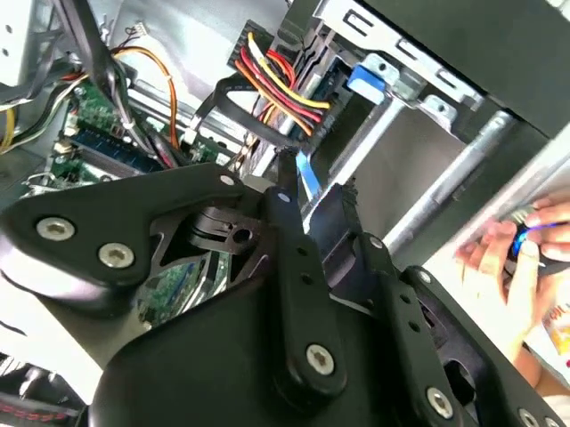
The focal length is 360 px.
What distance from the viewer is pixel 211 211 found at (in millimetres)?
99

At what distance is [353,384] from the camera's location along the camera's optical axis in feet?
0.227

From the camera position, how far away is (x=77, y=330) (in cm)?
6.3

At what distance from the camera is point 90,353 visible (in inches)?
2.41

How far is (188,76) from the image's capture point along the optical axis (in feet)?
1.001

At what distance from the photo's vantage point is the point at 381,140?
0.306 meters

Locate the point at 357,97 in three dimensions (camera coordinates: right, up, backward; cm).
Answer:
(3.5, 5.4, -16.6)

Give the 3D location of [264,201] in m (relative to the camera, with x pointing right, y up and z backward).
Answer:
(-0.006, 0.003, -0.110)

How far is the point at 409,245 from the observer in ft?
0.616

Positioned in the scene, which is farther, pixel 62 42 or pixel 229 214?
pixel 62 42

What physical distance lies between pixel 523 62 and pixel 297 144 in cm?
9.9

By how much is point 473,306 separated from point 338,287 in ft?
1.205

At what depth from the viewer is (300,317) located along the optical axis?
7.1 centimetres

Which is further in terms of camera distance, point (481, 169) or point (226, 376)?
point (481, 169)

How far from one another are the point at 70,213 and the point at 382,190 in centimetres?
22.5

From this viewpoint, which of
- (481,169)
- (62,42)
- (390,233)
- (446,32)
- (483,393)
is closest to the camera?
(483,393)

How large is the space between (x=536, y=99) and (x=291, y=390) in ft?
0.519

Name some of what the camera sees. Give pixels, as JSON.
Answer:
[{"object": "disk wire", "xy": [278, 82]}]
